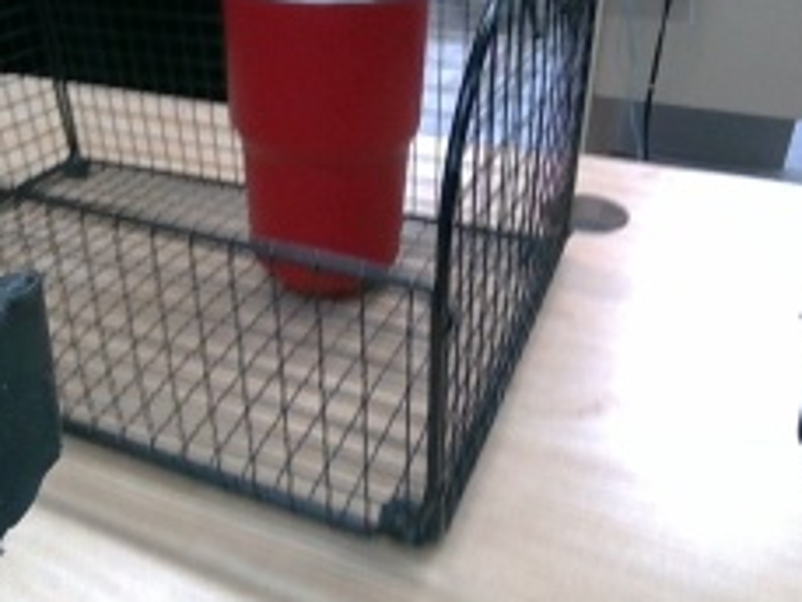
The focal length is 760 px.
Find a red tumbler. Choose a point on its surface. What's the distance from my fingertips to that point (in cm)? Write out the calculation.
Where the fingertips would meet: pixel (422, 292), depth ~ 11.2 cm
Red tumbler: pixel (323, 120), depth ~ 29.7 cm
Forward = object depth - fingertip depth = 29.7 - 11.2 = 18.5 cm
Right of the fingertips ~ -2.4 cm
Down from the fingertips ~ -5.6 cm
Total distance = sqrt(forward**2 + right**2 + down**2) = sqrt(18.5**2 + (-2.4)**2 + (-5.6)**2) = 19.5 cm
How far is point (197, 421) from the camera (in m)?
0.287
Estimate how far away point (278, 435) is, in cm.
28.0
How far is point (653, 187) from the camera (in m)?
0.457
